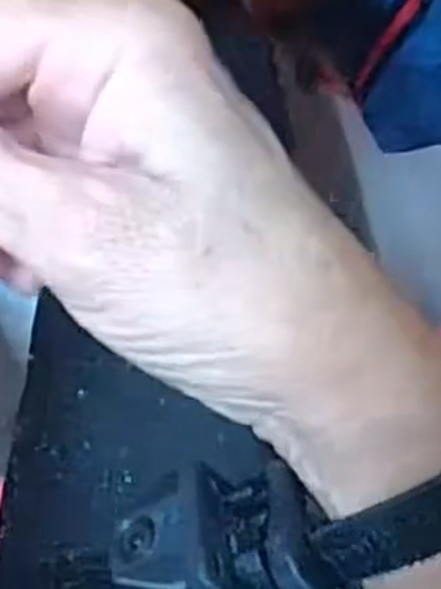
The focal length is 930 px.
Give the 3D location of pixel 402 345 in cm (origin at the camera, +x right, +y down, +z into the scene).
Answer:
(3.6, 1.1, 18.8)

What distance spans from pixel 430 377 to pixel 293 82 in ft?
2.68

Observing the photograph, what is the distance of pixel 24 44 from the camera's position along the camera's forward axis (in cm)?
18.5

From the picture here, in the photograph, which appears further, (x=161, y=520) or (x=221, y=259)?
(x=161, y=520)

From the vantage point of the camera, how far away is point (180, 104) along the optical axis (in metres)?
0.18

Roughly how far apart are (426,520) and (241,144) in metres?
0.10

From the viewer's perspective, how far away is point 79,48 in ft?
0.60

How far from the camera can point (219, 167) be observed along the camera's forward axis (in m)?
0.18

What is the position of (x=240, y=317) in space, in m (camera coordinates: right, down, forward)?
(0.004, 0.005, 0.175)

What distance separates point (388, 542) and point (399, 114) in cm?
70.6

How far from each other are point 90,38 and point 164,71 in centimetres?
1.6

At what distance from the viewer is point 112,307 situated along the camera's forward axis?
0.579 ft

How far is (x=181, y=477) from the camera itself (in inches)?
8.58

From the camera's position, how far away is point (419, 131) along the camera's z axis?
88.9 centimetres

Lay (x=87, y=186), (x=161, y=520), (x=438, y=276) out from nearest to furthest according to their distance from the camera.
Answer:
1. (x=87, y=186)
2. (x=161, y=520)
3. (x=438, y=276)

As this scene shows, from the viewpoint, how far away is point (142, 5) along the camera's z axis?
0.19 m

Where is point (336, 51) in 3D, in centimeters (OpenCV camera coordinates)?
(11.0, -22.9, 94.1)

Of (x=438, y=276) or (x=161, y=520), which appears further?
(x=438, y=276)

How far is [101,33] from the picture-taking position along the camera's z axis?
184 mm

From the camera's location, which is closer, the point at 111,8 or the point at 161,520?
the point at 111,8

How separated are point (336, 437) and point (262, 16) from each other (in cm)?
82.0

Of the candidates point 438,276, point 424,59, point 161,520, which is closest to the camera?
point 161,520

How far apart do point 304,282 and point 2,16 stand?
7.7cm
